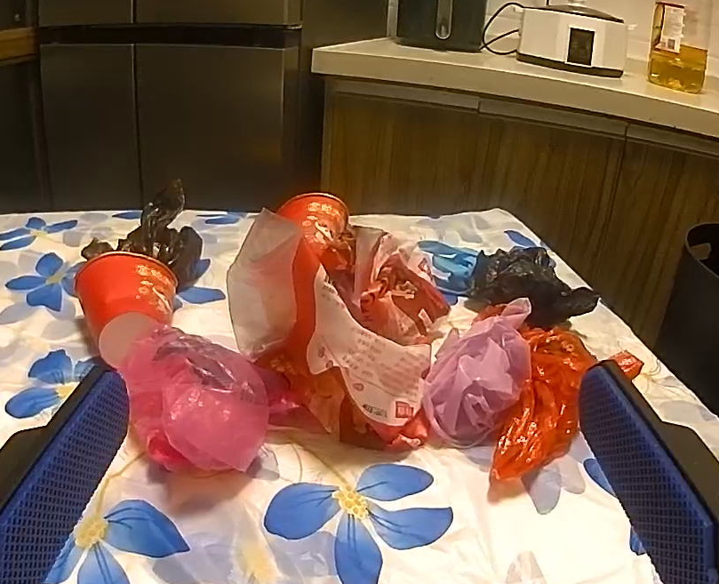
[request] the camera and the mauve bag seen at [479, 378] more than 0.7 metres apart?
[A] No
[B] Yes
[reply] A
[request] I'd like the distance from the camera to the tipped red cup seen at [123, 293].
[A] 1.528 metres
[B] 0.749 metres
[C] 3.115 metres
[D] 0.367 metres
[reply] D
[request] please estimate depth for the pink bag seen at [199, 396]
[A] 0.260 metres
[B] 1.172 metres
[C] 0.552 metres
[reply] A
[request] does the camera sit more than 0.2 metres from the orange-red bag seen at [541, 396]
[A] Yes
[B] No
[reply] A
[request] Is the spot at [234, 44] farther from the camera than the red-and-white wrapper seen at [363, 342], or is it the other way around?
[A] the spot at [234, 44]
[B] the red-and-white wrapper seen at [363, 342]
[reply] A
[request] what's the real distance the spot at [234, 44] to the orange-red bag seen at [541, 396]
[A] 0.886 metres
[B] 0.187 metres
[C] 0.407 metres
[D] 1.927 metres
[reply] A
